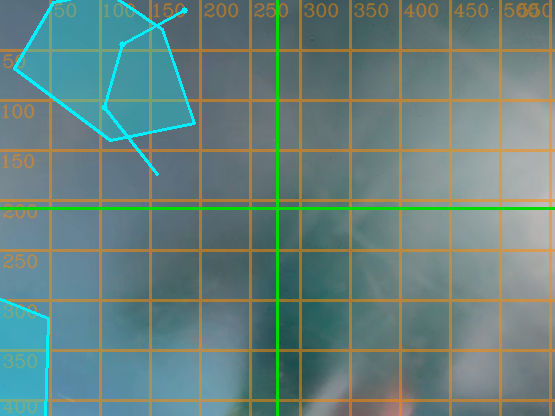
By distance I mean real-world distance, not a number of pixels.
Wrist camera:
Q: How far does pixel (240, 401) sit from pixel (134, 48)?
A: Around 0.08 metres, point to point.
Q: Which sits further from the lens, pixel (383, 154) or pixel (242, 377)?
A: It would be pixel (242, 377).
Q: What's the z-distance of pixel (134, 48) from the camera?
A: Roughly 0.04 metres.
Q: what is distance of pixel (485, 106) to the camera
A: About 0.03 metres.
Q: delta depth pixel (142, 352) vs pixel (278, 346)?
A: Something like 0.03 metres.
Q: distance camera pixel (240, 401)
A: The depth is 0.10 metres.
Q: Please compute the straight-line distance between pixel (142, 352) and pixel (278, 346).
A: The distance is about 0.04 metres.
